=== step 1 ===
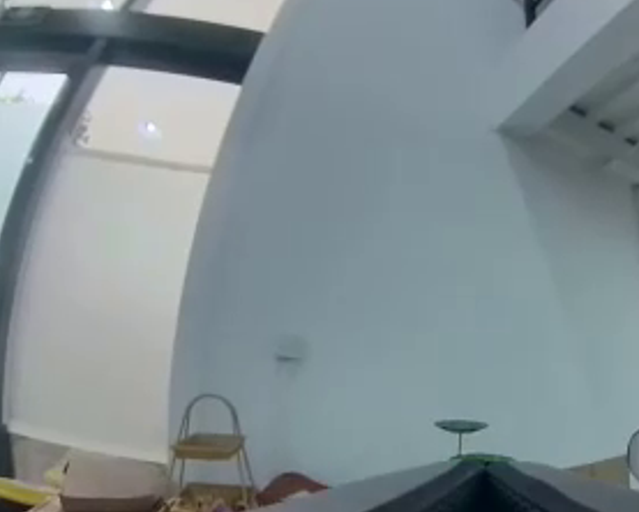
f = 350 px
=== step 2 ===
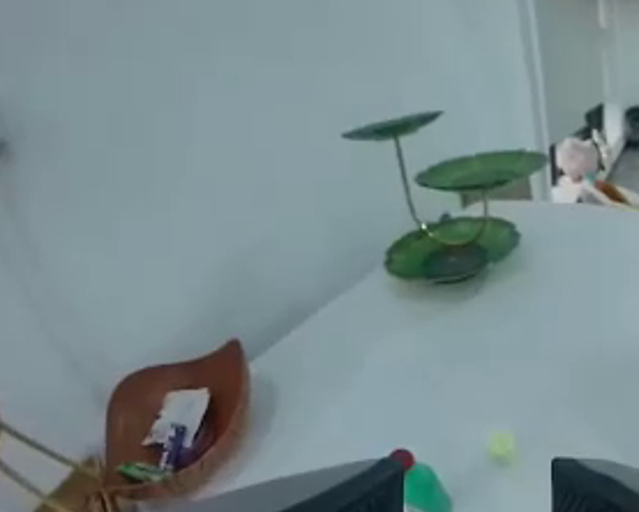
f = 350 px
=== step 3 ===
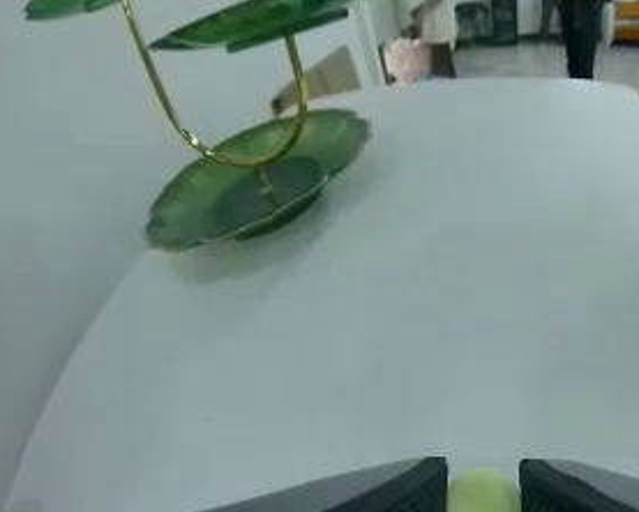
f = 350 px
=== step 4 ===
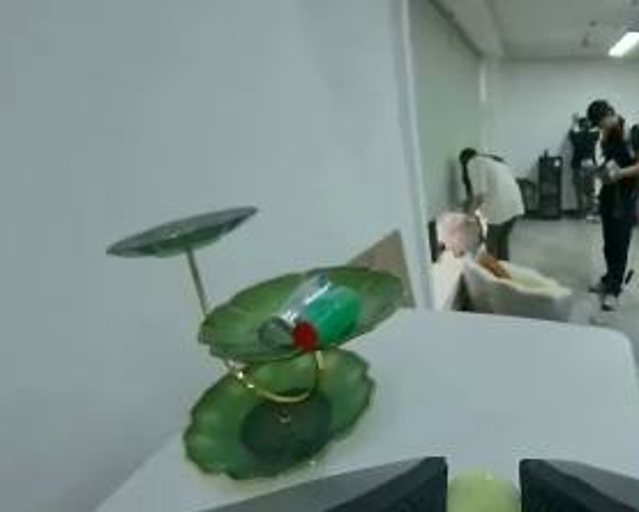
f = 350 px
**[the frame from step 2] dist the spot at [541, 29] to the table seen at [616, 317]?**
about 2.63 m

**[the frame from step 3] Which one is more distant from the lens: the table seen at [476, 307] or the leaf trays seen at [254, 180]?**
the leaf trays

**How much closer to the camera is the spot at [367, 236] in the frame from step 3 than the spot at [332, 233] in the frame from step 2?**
0.53 m

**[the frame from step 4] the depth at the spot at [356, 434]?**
about 0.41 m

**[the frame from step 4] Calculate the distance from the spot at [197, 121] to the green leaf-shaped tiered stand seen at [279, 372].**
about 0.52 m

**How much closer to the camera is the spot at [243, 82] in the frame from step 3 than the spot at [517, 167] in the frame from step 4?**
3.92 m

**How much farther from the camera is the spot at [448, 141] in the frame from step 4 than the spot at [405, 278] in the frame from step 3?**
2.81 m

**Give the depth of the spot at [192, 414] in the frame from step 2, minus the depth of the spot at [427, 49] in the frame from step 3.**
-2.26 m

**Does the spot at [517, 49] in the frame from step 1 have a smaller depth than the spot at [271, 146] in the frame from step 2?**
no

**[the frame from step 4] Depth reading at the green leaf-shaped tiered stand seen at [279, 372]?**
about 0.54 m

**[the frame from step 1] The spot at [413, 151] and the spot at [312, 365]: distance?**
about 0.97 m

